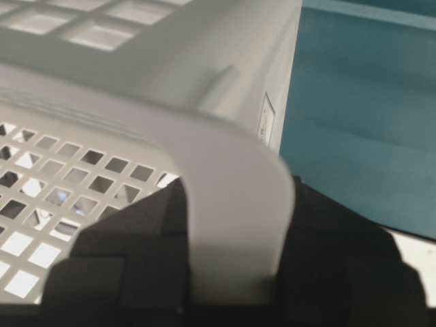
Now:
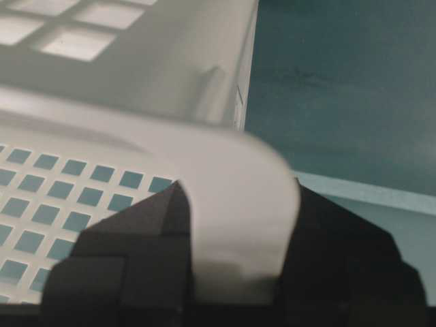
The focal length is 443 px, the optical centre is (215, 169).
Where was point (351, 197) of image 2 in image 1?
[412, 26]
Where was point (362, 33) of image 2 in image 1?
out of view
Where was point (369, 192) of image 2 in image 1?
[422, 22]
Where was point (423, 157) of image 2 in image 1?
out of view
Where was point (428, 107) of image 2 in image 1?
out of view
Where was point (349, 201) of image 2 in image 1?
[410, 29]
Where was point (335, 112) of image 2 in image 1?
out of view
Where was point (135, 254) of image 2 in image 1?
on the gripper
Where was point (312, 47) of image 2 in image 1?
out of view
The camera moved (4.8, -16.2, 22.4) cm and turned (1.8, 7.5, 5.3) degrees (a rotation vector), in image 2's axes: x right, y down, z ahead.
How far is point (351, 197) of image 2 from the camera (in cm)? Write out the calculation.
Match in image 1: (412, 26)
Lens distortion: small
Corrected for the turn = (412, 26) rotated by (-1.8, -7.5, -5.3) degrees = (332, 33)
Parallax in y = 33 - 197 = -164 px
Pixels from centre = 33 - 169 = -136 px
Depth = (focal length * move down - pixels from centre * move ahead) / parallax = (443 * (-16.2) - (-136) * 22.4) / (-164) = (-7176.6 - (-3046.4)) / (-164) = -4130.2 / (-164) = 25.2 cm
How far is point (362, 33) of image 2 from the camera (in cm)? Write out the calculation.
Match in image 1: out of view, so can't triangulate
Depth by eye ~ 19.8 cm
